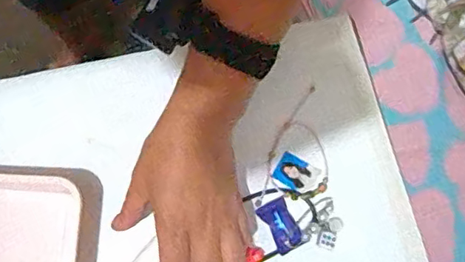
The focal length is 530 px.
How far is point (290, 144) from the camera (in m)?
0.469
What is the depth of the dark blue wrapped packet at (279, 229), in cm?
44.6
